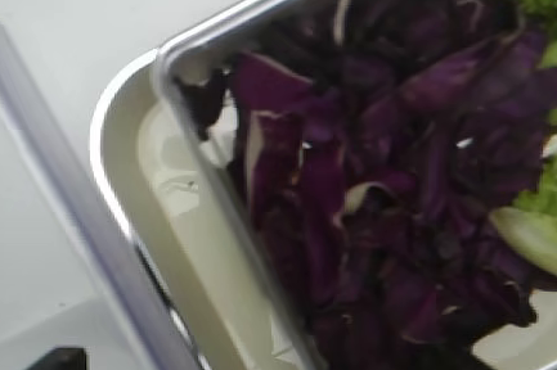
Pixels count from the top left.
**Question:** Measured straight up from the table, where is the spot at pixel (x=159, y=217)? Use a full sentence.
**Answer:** Measured up from the table, the spot at pixel (x=159, y=217) is at 0.0 cm.

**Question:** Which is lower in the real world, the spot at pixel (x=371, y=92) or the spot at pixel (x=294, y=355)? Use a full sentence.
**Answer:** Of the spot at pixel (x=371, y=92) and the spot at pixel (x=294, y=355), the spot at pixel (x=294, y=355) is lower.

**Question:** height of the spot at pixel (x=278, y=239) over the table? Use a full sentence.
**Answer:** Measured up from the table, the spot at pixel (x=278, y=239) is at 3.2 cm.

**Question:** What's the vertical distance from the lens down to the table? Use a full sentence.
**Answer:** The lens's height over the table is 22.2 cm.

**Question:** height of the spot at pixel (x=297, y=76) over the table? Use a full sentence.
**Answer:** The spot at pixel (x=297, y=76) is 2.3 cm above the table.

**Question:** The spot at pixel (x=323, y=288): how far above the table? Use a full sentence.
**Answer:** Relative to the table, the height of the spot at pixel (x=323, y=288) is 3.4 cm.

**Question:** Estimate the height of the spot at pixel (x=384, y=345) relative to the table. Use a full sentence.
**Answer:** Relative to the table, the height of the spot at pixel (x=384, y=345) is 2.4 cm.

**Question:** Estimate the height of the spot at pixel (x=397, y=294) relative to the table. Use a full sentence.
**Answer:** The spot at pixel (x=397, y=294) is 2.6 cm above the table.

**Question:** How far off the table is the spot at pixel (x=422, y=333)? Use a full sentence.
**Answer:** Measured up from the table, the spot at pixel (x=422, y=333) is at 2.9 cm.

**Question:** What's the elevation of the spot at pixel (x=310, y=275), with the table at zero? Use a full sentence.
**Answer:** The spot at pixel (x=310, y=275) is 3.1 cm above the table.

